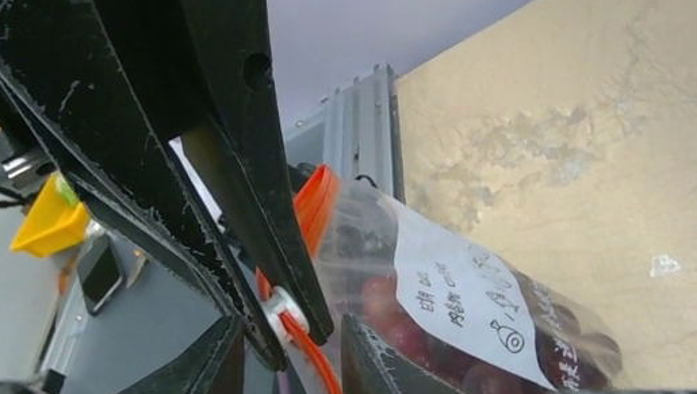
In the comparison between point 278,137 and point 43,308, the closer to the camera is point 278,137.
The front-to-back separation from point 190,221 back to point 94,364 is 0.593 metres.
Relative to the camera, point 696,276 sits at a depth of 0.369 metres.
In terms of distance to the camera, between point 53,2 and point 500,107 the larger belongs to point 500,107.
